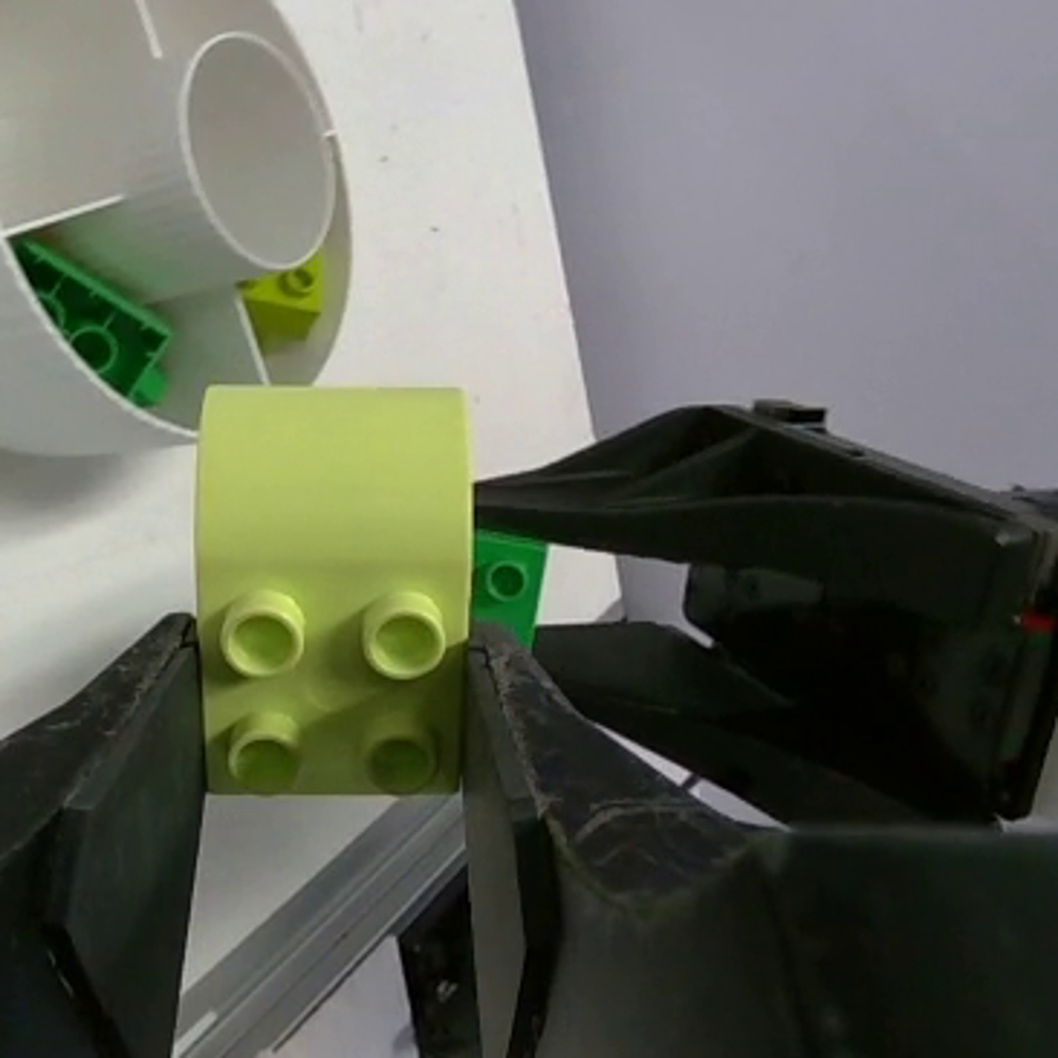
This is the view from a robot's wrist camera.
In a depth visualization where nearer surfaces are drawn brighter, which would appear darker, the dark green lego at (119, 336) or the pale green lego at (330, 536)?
the dark green lego
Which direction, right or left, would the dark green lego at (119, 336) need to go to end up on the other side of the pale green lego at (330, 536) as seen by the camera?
right
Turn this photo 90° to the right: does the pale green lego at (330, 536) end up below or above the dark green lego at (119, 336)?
below
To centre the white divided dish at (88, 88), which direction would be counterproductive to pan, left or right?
right
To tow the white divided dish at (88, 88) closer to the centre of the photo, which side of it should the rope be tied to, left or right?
right
